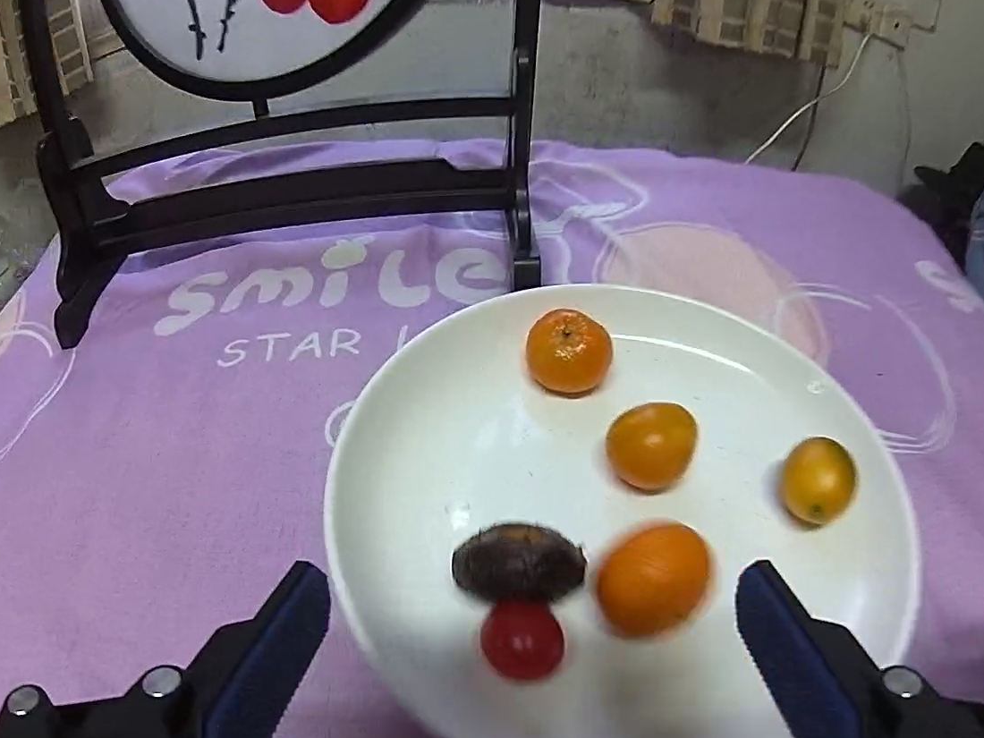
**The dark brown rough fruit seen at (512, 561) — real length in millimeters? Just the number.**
46

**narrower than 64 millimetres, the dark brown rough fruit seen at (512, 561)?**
Yes.

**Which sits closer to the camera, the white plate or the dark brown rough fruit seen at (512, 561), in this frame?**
dark brown rough fruit

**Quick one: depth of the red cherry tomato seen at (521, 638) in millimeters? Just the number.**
170

